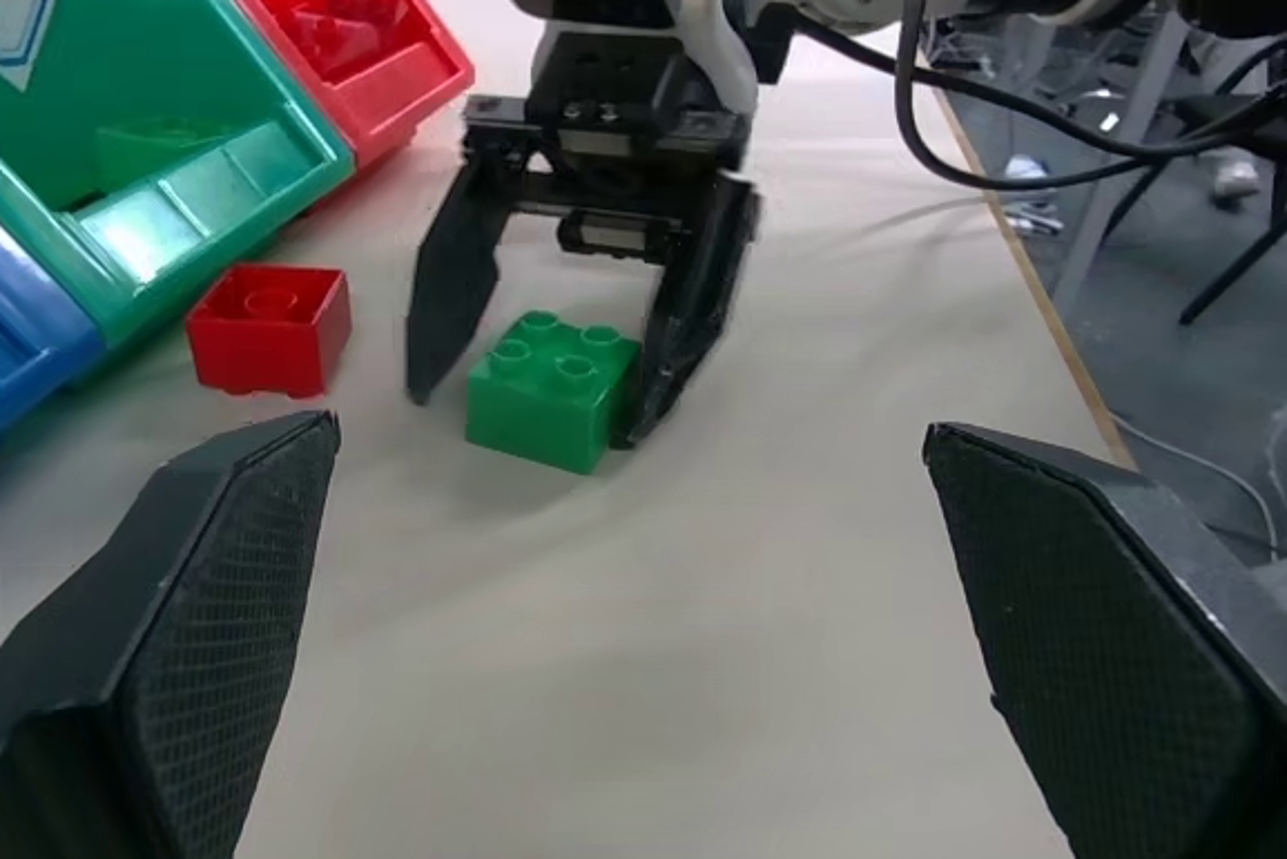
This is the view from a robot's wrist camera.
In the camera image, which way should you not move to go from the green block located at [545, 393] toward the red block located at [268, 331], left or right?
Right.
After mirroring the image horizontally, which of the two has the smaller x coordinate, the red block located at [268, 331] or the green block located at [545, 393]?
The green block.
